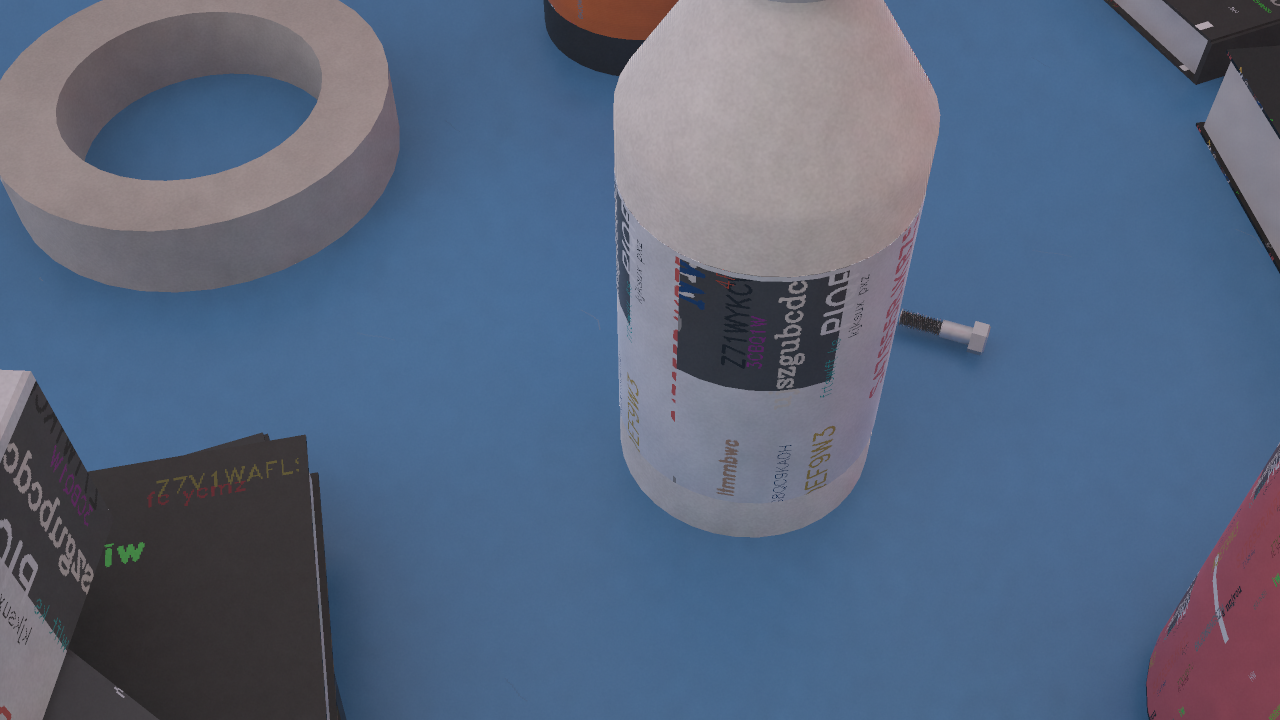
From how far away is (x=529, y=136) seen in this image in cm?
41.5

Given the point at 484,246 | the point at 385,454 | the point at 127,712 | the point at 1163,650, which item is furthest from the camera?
the point at 484,246

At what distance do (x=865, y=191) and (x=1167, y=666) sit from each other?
123mm

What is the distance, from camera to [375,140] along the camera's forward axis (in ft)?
1.266

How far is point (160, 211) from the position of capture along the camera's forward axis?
1.182 feet

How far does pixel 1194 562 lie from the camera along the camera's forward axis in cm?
31.9

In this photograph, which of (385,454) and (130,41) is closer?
(385,454)

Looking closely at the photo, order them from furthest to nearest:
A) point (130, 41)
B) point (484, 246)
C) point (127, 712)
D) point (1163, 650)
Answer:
1. point (130, 41)
2. point (484, 246)
3. point (1163, 650)
4. point (127, 712)

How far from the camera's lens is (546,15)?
0.443m

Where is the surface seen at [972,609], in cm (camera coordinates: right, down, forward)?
(7.7, 5.8, 31.1)

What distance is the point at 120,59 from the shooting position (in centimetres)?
41.4

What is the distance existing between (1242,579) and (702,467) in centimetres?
11.4

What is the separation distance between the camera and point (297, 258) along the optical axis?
38.0cm

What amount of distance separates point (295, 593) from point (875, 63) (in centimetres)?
15.4

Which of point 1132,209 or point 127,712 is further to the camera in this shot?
point 1132,209

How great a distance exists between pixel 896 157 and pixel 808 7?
33mm

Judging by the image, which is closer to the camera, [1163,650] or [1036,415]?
[1163,650]

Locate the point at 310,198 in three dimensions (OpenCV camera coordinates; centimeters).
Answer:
(-9.1, -4.4, 37.0)

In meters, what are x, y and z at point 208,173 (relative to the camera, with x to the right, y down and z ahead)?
(-0.130, -0.056, 0.405)

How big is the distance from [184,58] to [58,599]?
235 mm

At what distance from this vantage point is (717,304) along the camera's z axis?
26.1 centimetres

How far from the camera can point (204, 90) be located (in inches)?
16.91

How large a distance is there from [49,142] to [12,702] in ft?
0.663
